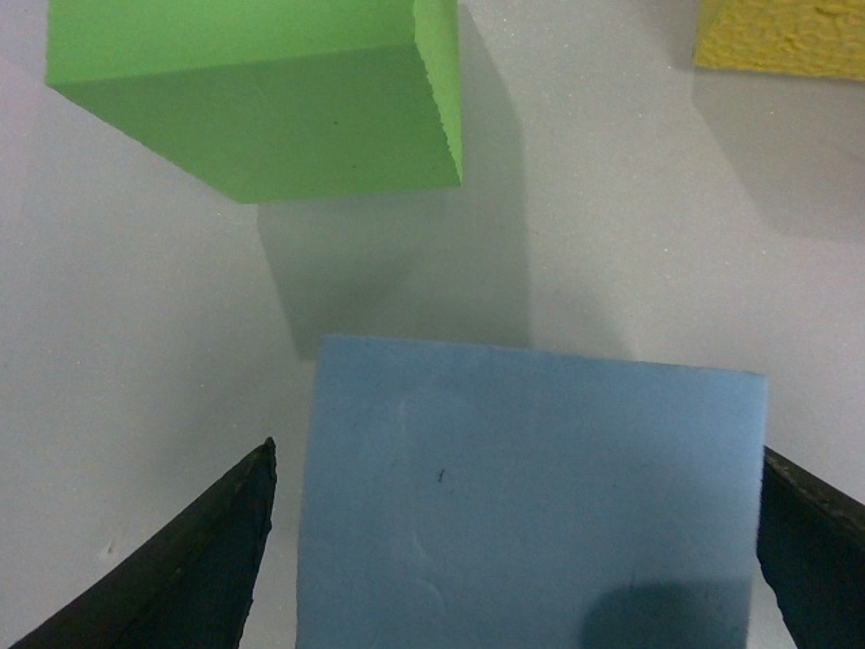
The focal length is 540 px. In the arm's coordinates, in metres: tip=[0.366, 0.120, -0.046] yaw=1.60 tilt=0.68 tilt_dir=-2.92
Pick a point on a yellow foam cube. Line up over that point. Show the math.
Yellow foam cube: pixel (791, 37)
Where the gripper would land: (475, 451)
Gap right in the image ≈ 0.069 m
Gap up in the image ≈ 0.091 m
Image right, in the arm's axes = (cos(yaw), sin(yaw)) = (cos(1.60), sin(1.60)) = (-0.029, 1.000)
Image up, in the arm's axes = (-sin(yaw), cos(yaw)) = (-1.000, -0.029)
Move = gap right × image right + gap up × image up = 0.069 × (-0.029, 1.000) + 0.091 × (-1.000, -0.029) = (-0.093, 0.066) m
Target = tip + move = (0.366, 0.120) + (-0.093, 0.066) = (0.273, 0.186) m
Length of the move = √((-0.093)² + 0.066²) = 0.114 m
Already lined up (within 0.02 m)? 0.114 ≥ 0.02, so no
